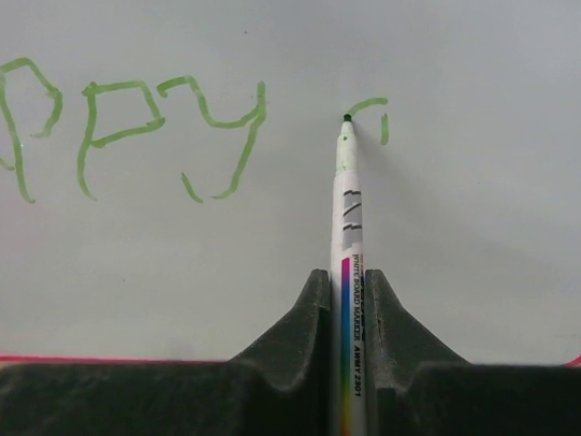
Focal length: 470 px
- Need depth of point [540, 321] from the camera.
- It's roughly 26.0 centimetres from the lens.
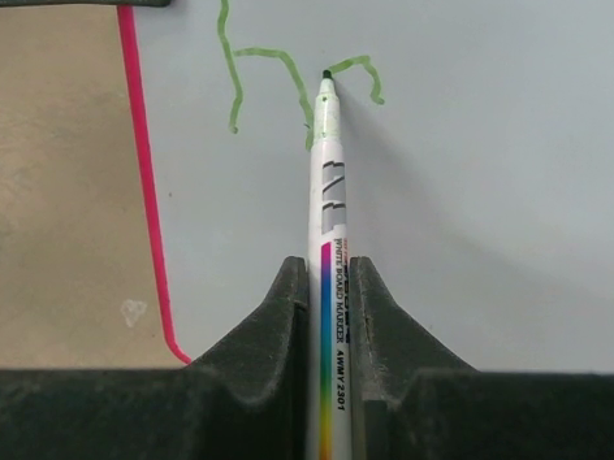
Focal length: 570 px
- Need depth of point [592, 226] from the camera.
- It's roughly 20.6 centimetres from the lens.
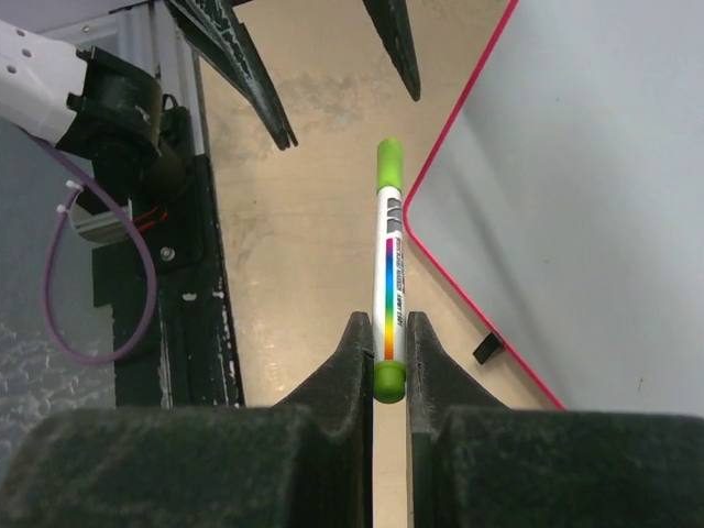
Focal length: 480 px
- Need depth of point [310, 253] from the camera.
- It's roughly 47.4 centimetres from the lens.
